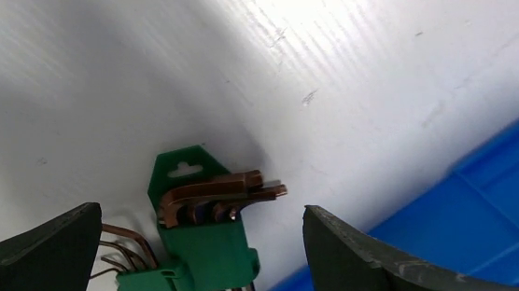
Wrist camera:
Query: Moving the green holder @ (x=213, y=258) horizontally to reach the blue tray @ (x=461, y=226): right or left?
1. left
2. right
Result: 2
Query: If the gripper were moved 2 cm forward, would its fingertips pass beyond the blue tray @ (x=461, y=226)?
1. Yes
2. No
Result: 1
